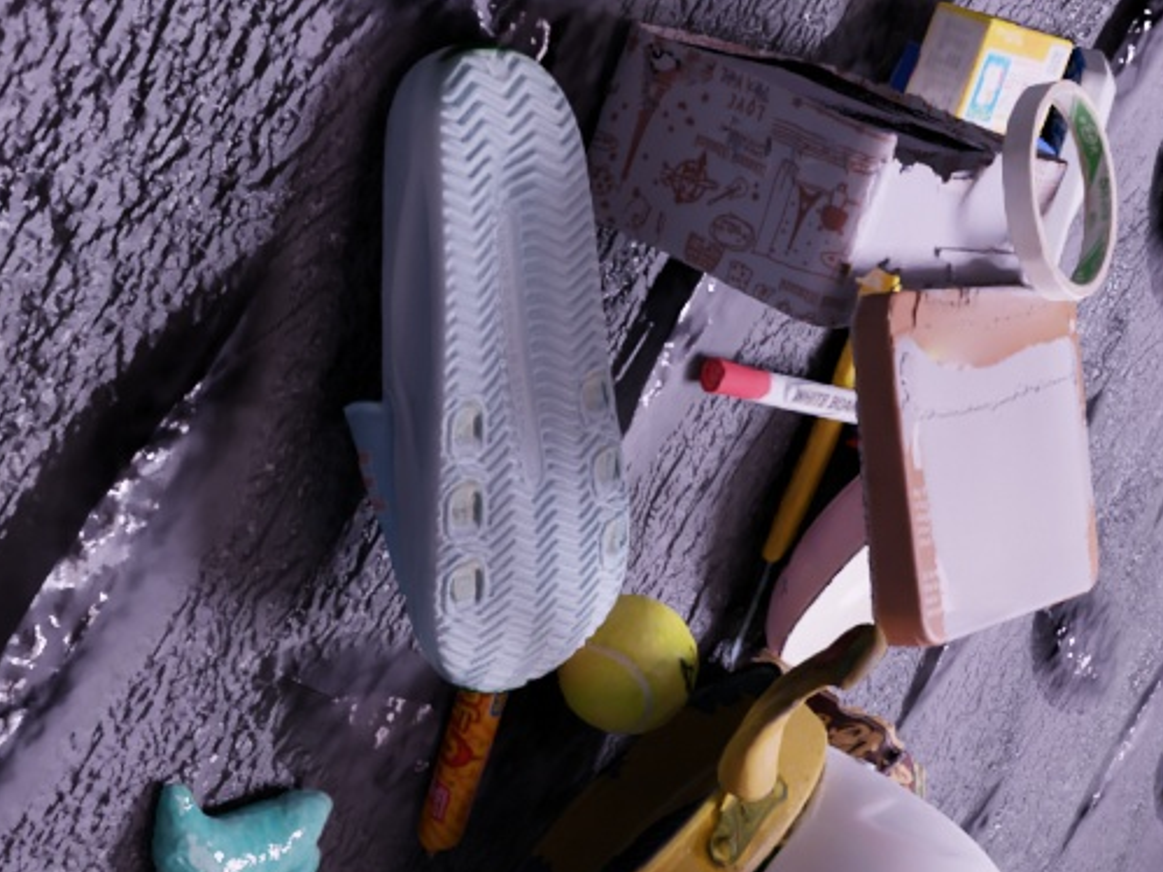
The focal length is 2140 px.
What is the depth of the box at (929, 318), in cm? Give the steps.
Edge pixels: (886, 86), (886, 641)
True size: about 22.0 cm
Apparent size = 641 - 86 = 555 px
Depth = focal length * true size / apparent size = 2140 * 22.0 / 555 = 84.8 cm
